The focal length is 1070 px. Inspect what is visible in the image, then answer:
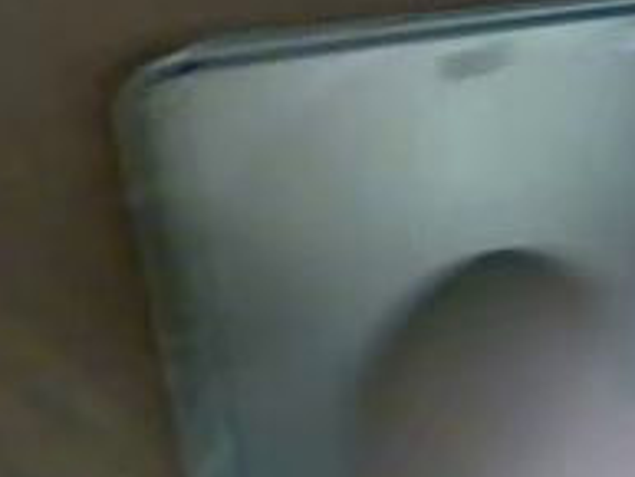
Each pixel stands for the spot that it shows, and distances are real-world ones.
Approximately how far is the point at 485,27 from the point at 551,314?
0.140 feet

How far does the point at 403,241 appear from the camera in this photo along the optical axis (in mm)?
139

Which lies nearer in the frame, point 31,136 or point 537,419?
point 31,136

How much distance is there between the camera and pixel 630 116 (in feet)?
0.505

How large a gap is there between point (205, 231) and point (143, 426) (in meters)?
0.023

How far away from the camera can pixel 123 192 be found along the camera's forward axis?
121mm

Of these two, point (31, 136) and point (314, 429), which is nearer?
point (31, 136)

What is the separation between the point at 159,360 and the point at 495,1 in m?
0.061

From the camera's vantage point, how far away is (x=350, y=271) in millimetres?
136

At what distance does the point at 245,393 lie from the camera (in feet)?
0.433

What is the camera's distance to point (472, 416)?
15.0cm

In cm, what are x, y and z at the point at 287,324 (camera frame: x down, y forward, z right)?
(1.0, 13.3, -0.3)

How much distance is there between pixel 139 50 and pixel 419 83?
3.4 centimetres

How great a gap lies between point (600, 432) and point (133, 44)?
92 millimetres

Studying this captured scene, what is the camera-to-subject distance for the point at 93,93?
117mm

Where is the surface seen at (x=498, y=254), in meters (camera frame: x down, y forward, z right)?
(0.002, 0.147, 0.025)

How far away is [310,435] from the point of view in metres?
0.137

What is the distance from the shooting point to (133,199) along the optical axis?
0.121 metres

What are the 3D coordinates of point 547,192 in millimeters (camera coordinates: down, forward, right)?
(-7, 149, 32)

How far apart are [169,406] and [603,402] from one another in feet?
0.231
